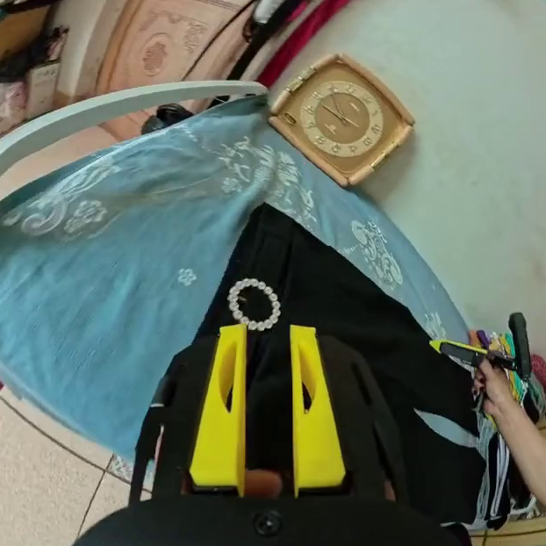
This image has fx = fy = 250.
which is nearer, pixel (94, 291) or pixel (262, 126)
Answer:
Pixel (94, 291) is closer to the camera.
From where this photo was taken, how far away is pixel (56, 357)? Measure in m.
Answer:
Looks like 0.186m.
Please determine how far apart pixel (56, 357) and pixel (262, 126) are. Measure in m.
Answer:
The distance is about 0.855m.
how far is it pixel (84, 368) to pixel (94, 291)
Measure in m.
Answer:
Around 0.092m.
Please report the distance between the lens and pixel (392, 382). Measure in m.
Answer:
0.479m or so.
